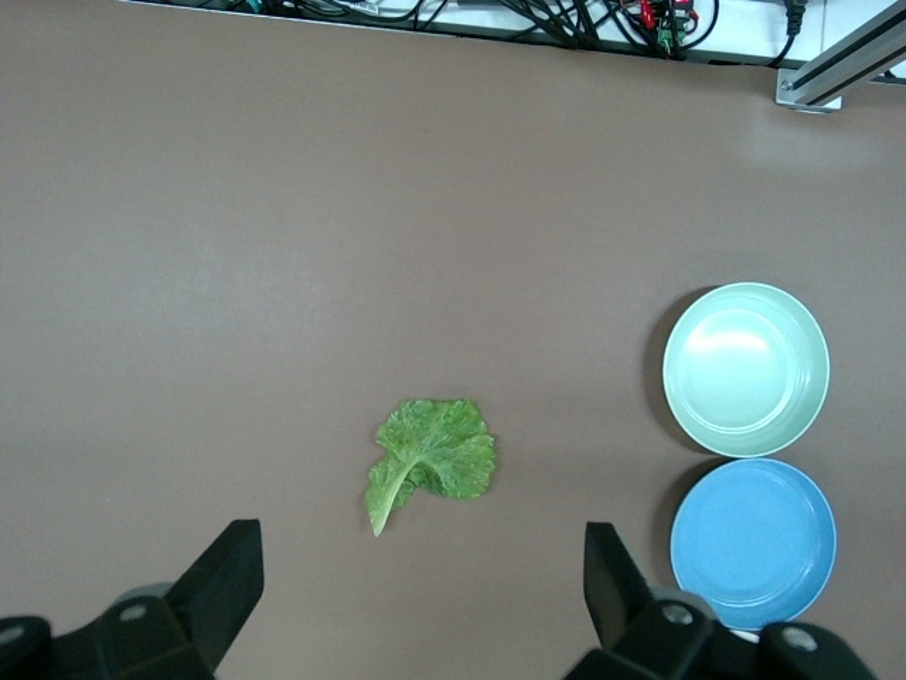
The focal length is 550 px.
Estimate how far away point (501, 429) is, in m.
0.621
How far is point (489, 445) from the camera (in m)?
0.608
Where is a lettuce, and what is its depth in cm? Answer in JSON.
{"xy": [439, 445], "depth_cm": 60.3}
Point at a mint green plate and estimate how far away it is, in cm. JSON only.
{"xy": [746, 361], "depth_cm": 63.4}
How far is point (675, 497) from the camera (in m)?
0.636
